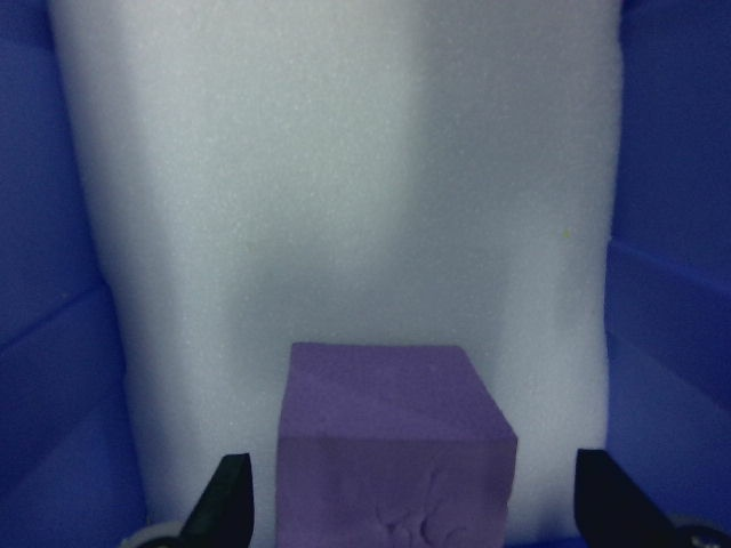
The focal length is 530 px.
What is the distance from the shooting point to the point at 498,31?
6.11 inches

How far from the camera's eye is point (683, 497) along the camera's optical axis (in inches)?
6.10

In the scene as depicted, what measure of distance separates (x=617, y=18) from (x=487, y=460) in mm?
133

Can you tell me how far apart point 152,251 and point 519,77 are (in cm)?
12.5

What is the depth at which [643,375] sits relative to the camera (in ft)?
0.551

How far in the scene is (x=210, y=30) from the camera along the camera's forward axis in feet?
0.494

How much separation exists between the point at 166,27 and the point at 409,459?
134 mm

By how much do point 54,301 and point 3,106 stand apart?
2.04 inches

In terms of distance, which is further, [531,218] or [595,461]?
[531,218]

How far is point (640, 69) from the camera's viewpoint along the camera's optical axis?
153 mm

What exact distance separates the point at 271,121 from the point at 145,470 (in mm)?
128

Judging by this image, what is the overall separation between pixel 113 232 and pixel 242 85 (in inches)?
2.37

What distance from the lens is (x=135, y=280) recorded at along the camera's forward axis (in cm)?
16.7

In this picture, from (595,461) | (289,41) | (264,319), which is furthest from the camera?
(264,319)

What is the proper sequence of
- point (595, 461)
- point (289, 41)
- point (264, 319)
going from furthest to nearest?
point (264, 319) → point (289, 41) → point (595, 461)

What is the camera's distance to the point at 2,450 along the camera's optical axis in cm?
12.2

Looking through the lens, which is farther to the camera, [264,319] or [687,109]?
[264,319]

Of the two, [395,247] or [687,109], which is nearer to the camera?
[687,109]

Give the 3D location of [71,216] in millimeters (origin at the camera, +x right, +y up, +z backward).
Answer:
(-88, 17, -156)

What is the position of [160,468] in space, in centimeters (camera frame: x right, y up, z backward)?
(-7.3, -6.8, -18.5)

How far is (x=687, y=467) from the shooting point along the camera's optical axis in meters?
0.152

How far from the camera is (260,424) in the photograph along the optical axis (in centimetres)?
18.3

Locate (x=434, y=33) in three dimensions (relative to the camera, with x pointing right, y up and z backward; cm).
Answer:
(1.9, 7.0, -15.4)
